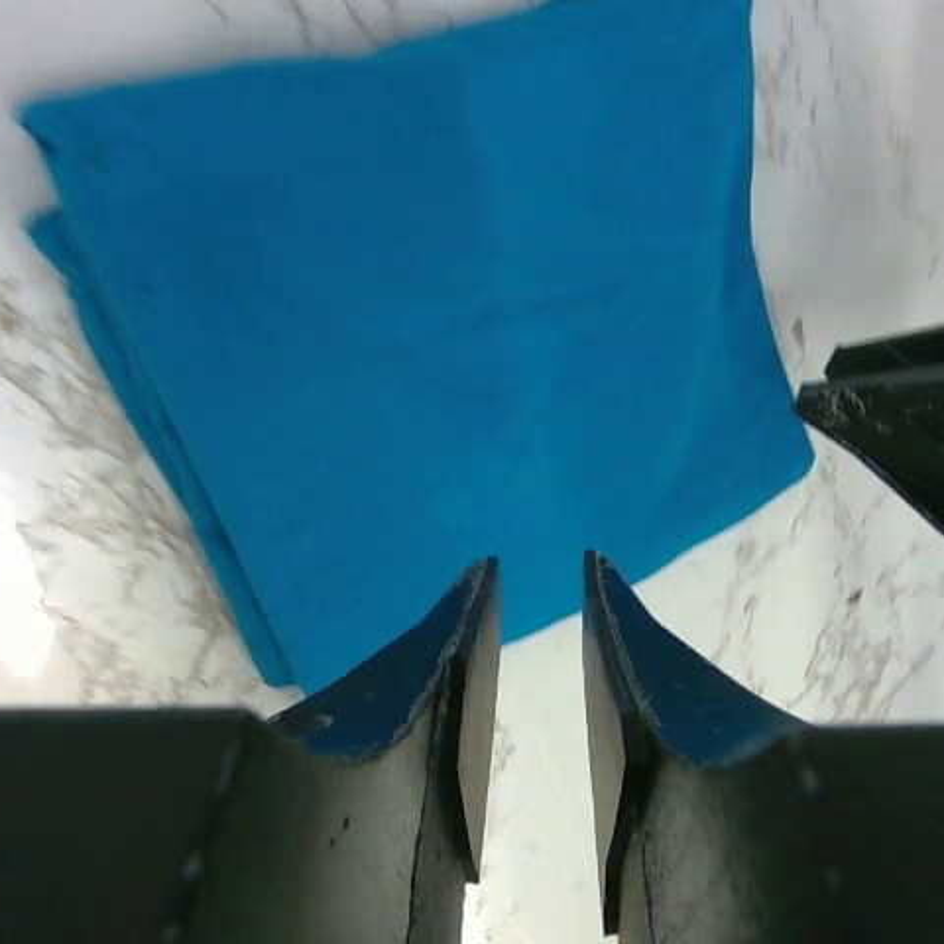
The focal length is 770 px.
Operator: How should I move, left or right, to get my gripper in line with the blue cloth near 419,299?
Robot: To line up with the blue cloth near 419,299, the gripper must shift left.
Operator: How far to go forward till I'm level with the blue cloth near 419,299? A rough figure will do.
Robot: Looking down the gripper's axis, the fingertips are behind the blue cloth near 419,299 by 12 centimetres.
